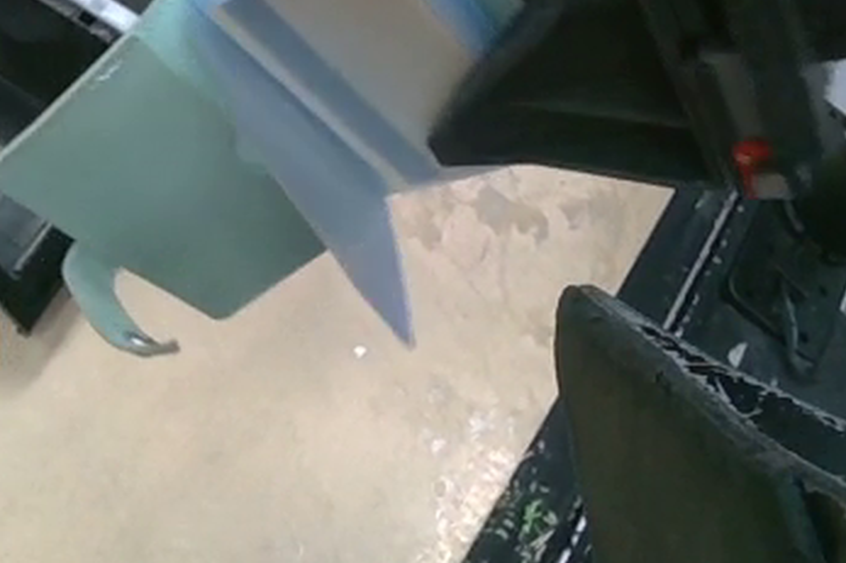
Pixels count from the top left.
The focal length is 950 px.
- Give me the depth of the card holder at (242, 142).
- about 26.9 cm
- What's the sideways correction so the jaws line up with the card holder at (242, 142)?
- left 1.5 cm
